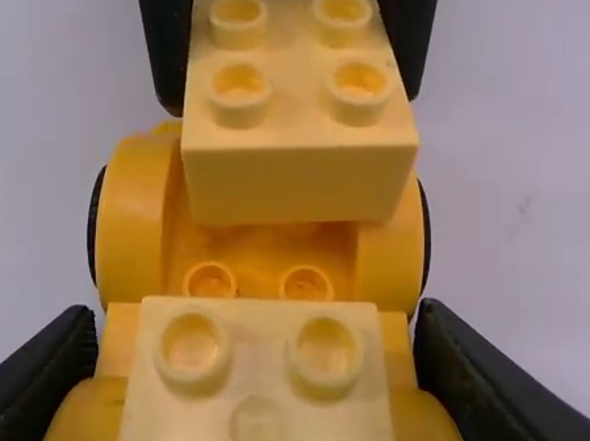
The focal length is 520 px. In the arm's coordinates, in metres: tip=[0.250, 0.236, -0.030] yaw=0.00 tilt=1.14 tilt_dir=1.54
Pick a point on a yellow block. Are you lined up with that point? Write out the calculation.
Yellow block: at (298, 183)
Spot straight below the gripper: (252, 333)
Offset right in the picture: about 0.005 m
Offset up in the picture: about 0.009 m
Picture right, in the arm's axes = (cos(yaw), sin(yaw)) = (cos(0.00), sin(0.00)) = (1.000, 0.000)
Picture up, in the arm's axes = (-sin(yaw), cos(yaw)) = (0.000, 1.000)
Move = offset right * picture right + offset up * picture up = 0.005 * (1.000, 0.000) + 0.009 * (0.000, 1.000) = (0.005, 0.009) m
New position = tip + move = (0.250, 0.236) + (0.005, 0.009) = (0.255, 0.245) m
Distance to move = sqrt(0.005^2 + 0.009^2) = 0.010 m
Lined up (within 0.02 m)? 0.010 < 0.02, so yes
